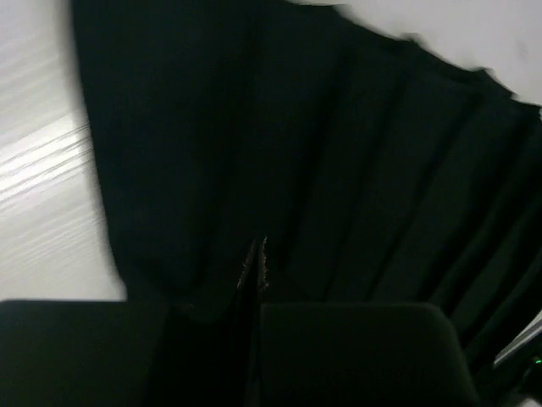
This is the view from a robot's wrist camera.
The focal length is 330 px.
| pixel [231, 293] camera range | 8.6 cm |
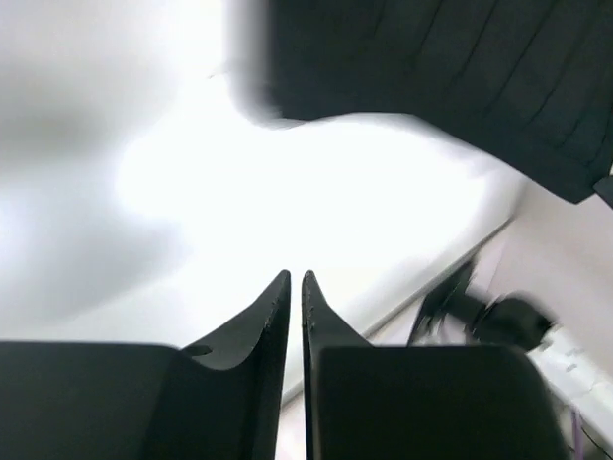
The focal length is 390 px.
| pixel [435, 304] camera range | 58.6 cm |
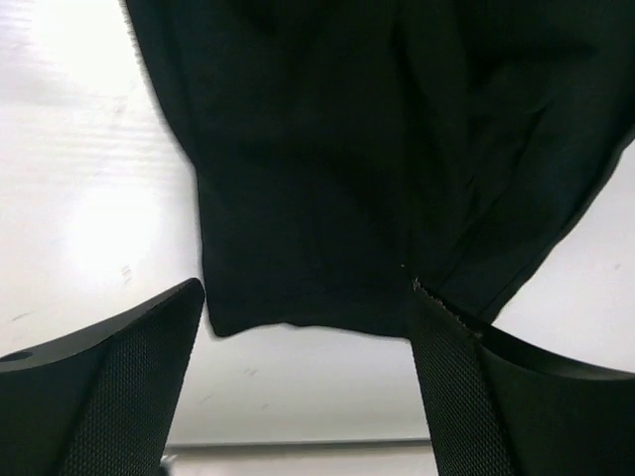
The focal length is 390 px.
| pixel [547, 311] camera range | 32.4 cm |
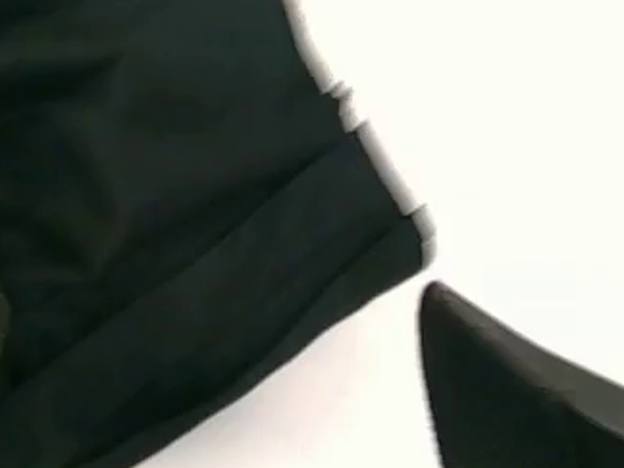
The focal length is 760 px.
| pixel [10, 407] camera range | 35.7 cm |
